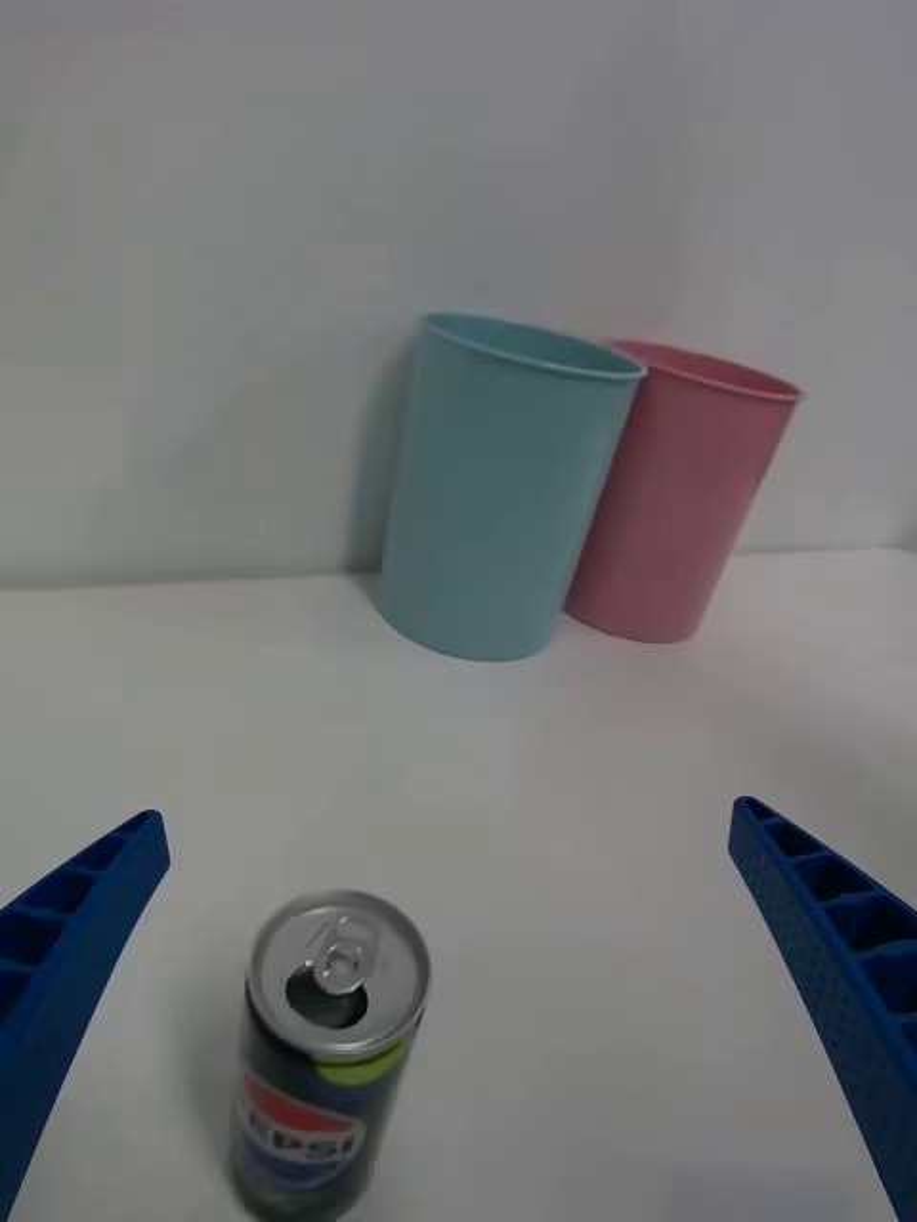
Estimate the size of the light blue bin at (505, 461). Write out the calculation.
Actual size ≈ 26.8 cm
Edges: (434, 647), (540, 328)
Size in the image = √((540 - 434)² + (647 - 328)²) = 336 px
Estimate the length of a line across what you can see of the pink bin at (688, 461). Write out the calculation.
Actual size ≈ 26.7 cm
Edges: (640, 639), (710, 357)
Size in the image = √((710 - 640)² + (639 - 357)²) = 291 px
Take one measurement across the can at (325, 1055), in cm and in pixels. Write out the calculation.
Actual size ≈ 4.6 cm
Edges: (241, 1047), (404, 1064)
Size in the image = √((404 - 241)² + (1064 - 1047)²) = 164 px
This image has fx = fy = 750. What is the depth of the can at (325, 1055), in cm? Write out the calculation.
Depth = focal length · actual size / size in the image = 750 · 4.6 / 164 = 21.0 cm
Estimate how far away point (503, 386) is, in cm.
46.5
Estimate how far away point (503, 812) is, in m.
0.42
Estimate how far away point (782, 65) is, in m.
0.59
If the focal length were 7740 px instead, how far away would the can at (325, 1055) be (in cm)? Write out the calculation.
Depth = focal length · actual size / size in the image = 7740 · 4.6 / 164 = 217.1 cm
